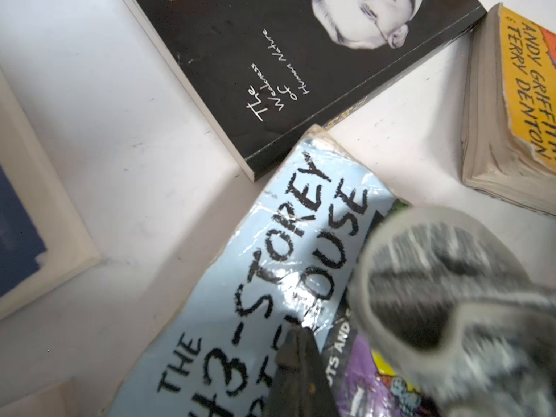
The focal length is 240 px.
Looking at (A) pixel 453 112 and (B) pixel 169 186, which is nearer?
(B) pixel 169 186

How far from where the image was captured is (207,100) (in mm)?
111

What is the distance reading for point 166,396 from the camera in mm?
84

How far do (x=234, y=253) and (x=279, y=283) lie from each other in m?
0.020

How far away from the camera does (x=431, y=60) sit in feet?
0.467

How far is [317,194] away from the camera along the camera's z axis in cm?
10.0

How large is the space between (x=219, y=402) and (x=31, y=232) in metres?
0.089

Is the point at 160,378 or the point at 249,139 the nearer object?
the point at 160,378

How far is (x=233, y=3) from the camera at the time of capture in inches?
4.93

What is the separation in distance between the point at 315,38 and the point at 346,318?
13.1 centimetres

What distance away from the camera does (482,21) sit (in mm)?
154

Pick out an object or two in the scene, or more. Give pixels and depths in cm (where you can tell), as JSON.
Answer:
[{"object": "cloth", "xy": [440, 289]}, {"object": "light-blue book", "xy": [288, 251], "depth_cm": 9.4}]

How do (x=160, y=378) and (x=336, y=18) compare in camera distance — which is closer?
(x=160, y=378)

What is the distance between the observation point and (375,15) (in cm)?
13.7

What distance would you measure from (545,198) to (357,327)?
134 millimetres

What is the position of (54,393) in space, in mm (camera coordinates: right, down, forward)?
(-75, 59, 91)

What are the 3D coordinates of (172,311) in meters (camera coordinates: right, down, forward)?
(-0.041, 0.037, 0.100)

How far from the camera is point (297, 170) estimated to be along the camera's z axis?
10.3 cm
